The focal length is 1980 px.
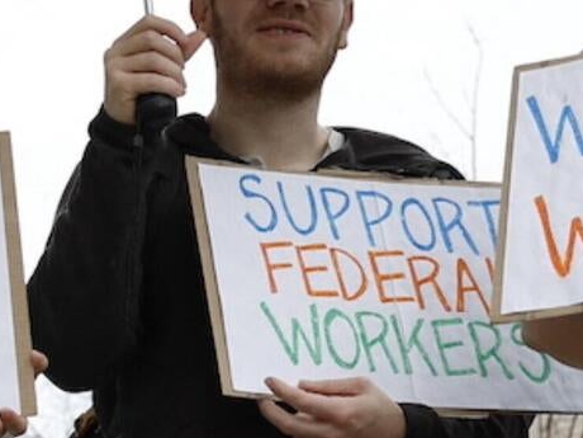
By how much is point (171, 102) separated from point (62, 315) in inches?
18.1

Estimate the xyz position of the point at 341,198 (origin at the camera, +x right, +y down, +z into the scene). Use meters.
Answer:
(0.10, -0.04, 3.87)

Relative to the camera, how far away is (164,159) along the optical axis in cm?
397

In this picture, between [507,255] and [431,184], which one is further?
[431,184]

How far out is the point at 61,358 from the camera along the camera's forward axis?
149 inches

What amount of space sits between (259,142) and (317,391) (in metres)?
0.66

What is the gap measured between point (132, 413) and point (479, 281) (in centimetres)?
73

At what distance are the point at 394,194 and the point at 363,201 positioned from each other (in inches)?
2.8

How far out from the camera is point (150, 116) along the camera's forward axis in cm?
365

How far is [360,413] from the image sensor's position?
3571mm

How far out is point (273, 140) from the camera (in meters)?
4.05

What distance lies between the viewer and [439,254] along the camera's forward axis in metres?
3.90

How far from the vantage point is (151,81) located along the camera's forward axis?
363cm

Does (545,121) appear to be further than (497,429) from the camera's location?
No

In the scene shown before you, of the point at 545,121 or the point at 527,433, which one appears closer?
the point at 545,121

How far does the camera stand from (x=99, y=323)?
3.72 metres

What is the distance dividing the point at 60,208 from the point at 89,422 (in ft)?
1.40

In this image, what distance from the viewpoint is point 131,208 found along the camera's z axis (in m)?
3.69

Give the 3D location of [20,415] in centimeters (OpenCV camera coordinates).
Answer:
(-50, 36, 362)

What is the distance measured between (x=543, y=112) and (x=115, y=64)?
831mm

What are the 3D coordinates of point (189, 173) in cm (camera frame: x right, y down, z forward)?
(-19, -9, 377)
